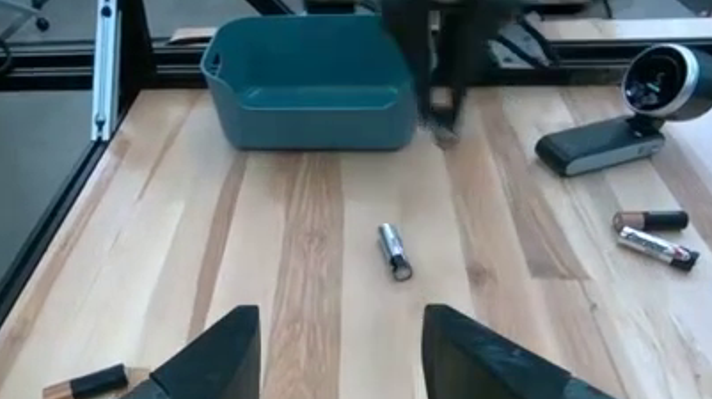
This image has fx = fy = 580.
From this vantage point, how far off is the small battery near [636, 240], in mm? 413 mm
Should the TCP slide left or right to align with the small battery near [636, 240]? right
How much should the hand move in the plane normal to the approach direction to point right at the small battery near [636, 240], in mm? right by 244 mm, then down by 94 mm
